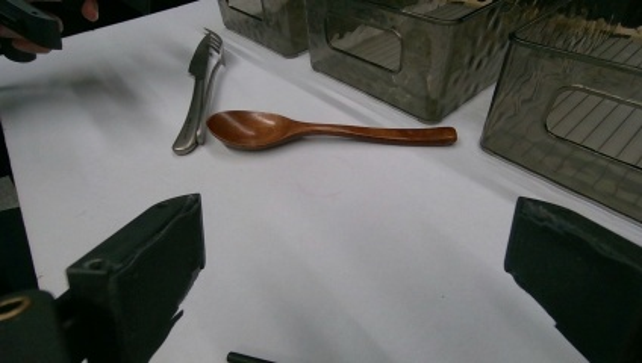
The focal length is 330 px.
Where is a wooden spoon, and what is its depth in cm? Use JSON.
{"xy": [250, 130], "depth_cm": 24.3}
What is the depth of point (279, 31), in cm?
33.7
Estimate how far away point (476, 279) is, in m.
0.161
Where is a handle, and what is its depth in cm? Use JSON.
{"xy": [435, 136], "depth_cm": 22.9}
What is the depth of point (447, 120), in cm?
25.1
